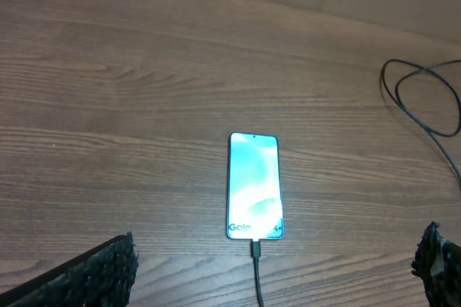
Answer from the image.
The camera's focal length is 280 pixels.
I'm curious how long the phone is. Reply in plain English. I'd put the phone at 156 mm.
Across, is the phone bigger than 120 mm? no
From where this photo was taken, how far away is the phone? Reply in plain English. Depth: 377 mm.
